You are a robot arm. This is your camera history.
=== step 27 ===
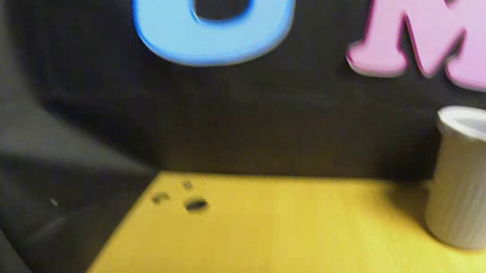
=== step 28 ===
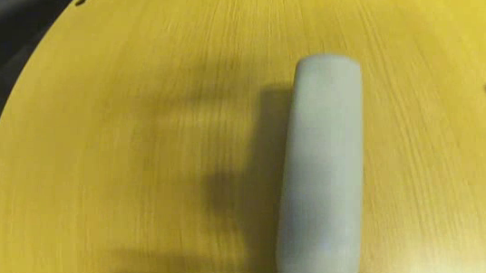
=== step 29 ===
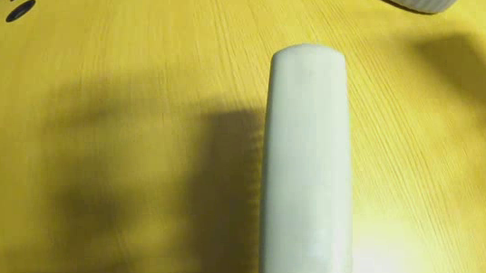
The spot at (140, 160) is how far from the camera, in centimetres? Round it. About 21 centimeters from the camera.
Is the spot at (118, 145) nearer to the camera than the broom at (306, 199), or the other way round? Pretty sure it's the broom at (306, 199).
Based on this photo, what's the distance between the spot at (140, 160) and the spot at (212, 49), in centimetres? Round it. Roughly 13 centimeters in a straight line.
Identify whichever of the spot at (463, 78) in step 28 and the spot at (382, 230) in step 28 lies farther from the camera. The spot at (463, 78) in step 28, it's more distant.
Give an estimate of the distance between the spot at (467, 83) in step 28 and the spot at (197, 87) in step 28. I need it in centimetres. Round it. About 21 centimeters apart.
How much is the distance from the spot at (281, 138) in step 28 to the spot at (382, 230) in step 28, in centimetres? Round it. Estimated: 9 centimeters.
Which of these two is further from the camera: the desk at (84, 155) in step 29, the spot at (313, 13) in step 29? The spot at (313, 13) in step 29, it's more distant.
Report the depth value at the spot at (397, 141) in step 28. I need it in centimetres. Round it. I'd estimate 17 centimeters.
